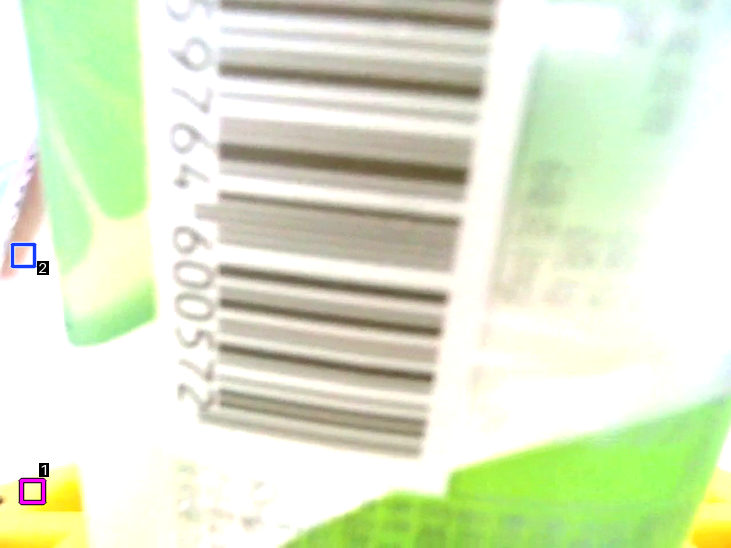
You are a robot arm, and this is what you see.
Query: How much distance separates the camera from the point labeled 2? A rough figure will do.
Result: approximately 9 cm
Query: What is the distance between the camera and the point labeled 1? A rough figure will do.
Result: approximately 6 cm
